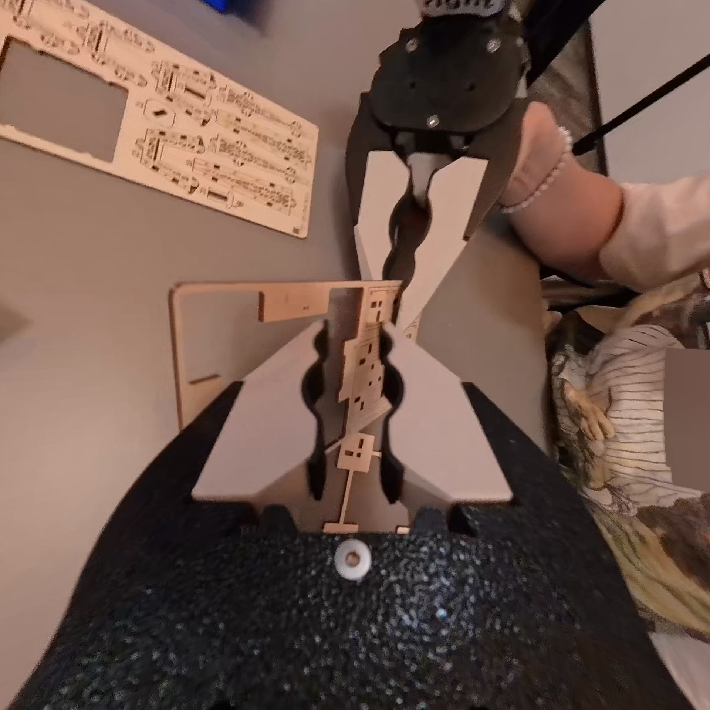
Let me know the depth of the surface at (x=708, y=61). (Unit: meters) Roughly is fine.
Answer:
1.61 m or so.
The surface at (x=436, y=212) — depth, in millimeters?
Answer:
It's 159 mm away.
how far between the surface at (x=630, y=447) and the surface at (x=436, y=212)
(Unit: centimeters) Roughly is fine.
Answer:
They're about 26 cm apart.
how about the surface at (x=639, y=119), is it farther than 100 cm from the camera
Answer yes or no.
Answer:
Yes
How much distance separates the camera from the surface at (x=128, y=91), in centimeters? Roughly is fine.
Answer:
Close to 17 cm.
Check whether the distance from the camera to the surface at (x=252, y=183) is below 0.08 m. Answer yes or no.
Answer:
No
